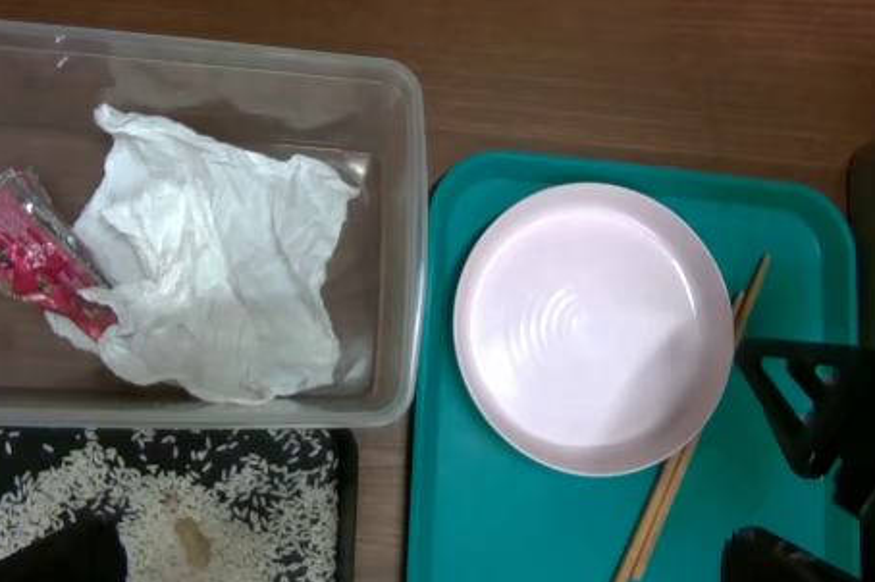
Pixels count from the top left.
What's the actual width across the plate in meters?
0.19
